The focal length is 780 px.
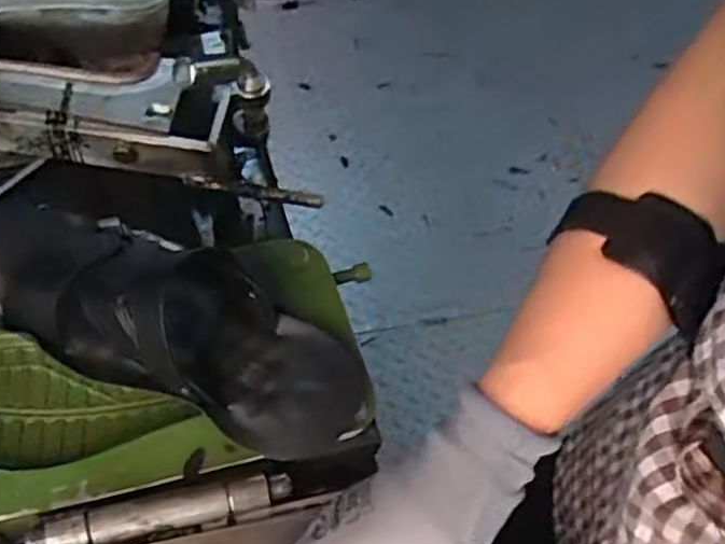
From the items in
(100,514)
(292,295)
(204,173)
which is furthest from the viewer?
(204,173)

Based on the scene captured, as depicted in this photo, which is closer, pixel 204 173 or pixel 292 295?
pixel 292 295

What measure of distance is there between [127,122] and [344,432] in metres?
0.346

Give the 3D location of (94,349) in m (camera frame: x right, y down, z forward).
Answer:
(-0.183, 0.053, 0.505)

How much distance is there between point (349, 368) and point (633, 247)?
0.202 m

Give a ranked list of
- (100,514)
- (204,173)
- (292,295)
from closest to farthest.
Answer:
(100,514) → (292,295) → (204,173)

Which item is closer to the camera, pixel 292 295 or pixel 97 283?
pixel 97 283

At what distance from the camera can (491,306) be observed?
63.82 inches

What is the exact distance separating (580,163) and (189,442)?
5.264ft

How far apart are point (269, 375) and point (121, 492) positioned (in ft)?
0.400

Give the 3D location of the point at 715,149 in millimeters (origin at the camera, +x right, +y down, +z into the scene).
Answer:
(156, -52, 385)

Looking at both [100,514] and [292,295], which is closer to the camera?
[100,514]

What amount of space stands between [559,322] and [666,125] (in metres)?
0.106

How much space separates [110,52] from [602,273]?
60.2cm

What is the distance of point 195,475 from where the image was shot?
47.1cm

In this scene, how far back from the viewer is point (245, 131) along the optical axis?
76.5 centimetres

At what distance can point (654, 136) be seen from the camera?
402mm

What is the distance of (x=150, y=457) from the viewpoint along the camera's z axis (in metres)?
0.482

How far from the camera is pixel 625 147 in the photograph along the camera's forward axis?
16.27 inches

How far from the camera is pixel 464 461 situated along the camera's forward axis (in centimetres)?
36.1

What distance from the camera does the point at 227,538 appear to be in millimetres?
447

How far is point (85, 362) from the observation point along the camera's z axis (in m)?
0.501

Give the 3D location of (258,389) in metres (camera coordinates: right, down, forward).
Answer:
(-0.070, 0.078, 0.499)
